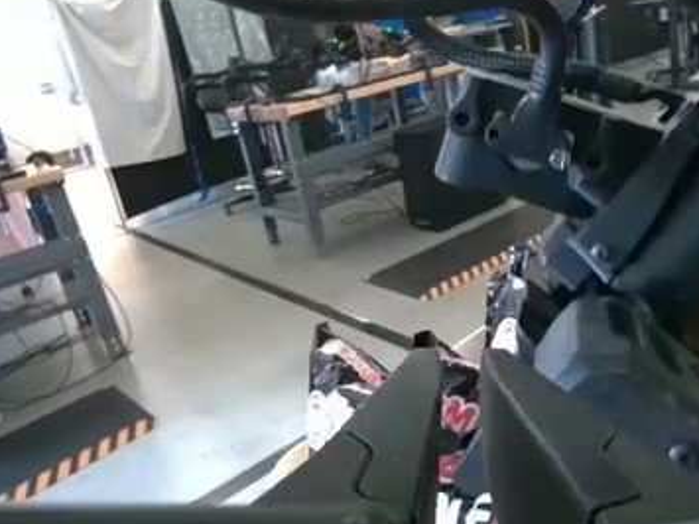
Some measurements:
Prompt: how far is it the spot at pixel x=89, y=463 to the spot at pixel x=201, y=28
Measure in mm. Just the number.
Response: 2859

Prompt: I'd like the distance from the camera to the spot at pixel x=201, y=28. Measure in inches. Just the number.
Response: 160.9

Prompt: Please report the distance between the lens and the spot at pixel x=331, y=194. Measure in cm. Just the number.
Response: 400.2

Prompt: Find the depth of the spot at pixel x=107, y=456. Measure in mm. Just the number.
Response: 2187

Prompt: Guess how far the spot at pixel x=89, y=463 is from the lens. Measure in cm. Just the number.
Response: 217.2

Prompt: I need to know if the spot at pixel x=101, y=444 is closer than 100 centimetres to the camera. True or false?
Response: False

